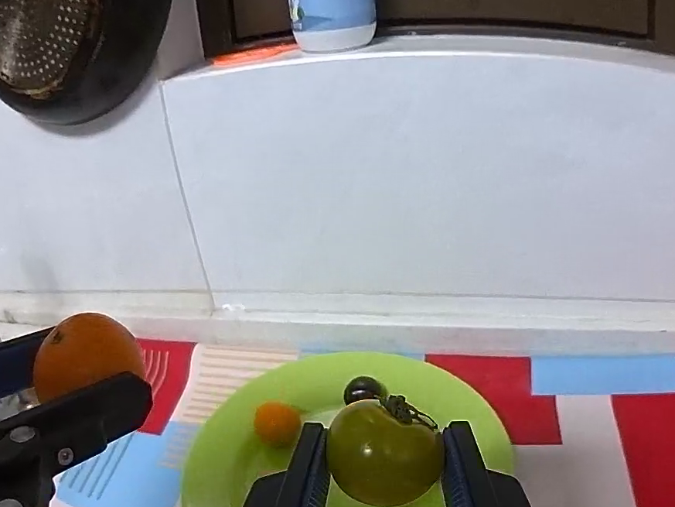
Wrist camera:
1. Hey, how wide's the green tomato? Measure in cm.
2.8 centimeters.
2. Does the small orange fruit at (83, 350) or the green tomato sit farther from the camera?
The small orange fruit.
